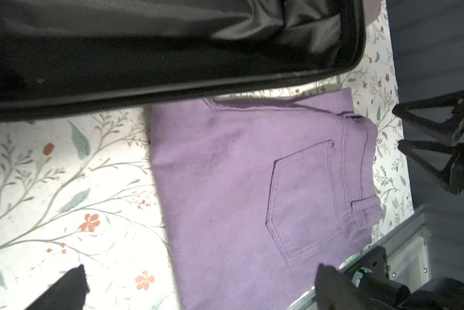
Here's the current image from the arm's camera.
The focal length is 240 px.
<question>Which way does the luggage located at (x=11, y=25) travel if it's shoved outward, away from the photo's middle, left or right? Answer in JSON.</question>
<answer>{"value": "left"}</answer>
<question>Would rotating the camera to the right push the luggage located at (x=11, y=25) further from the centre of view? Answer in JSON.</question>
<answer>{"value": "yes"}</answer>
